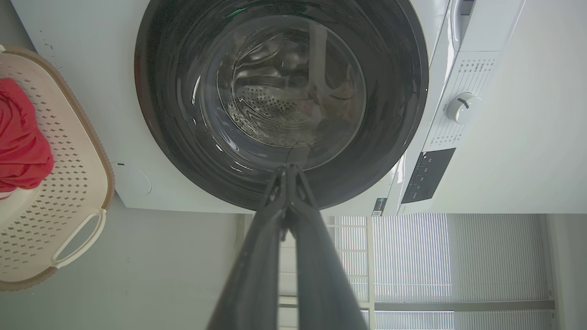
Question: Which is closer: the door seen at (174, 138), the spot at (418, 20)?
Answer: The spot at (418, 20).

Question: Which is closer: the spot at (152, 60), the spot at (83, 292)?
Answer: The spot at (152, 60).

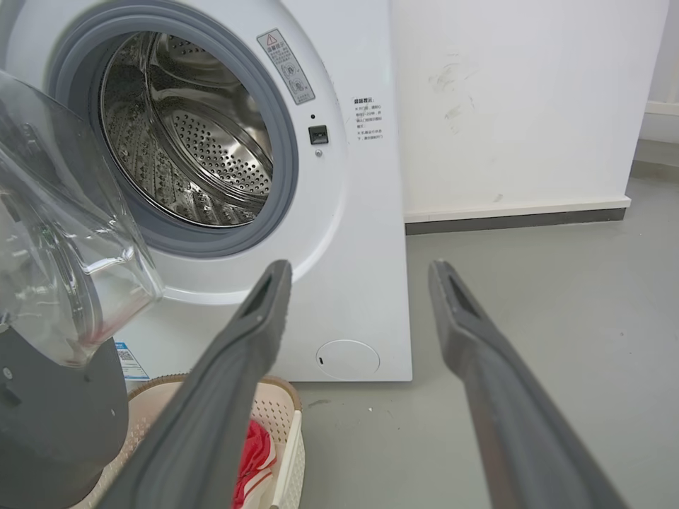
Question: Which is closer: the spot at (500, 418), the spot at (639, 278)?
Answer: The spot at (500, 418).

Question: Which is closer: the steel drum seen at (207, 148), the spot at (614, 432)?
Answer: The spot at (614, 432).

